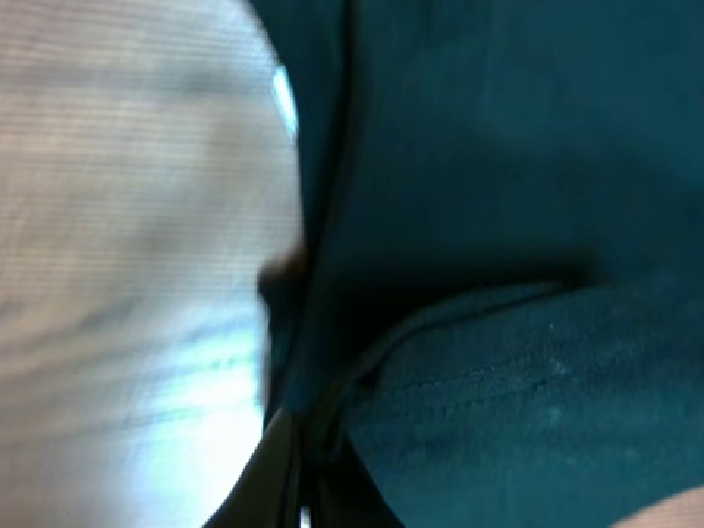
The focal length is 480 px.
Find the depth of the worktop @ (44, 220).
That's 0.175 m.
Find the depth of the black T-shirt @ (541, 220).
That's 0.212 m.
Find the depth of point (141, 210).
That's 0.182 m.
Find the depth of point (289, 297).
That's 0.203 m.
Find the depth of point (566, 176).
That's 0.210 m.
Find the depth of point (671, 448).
That's 0.257 m.
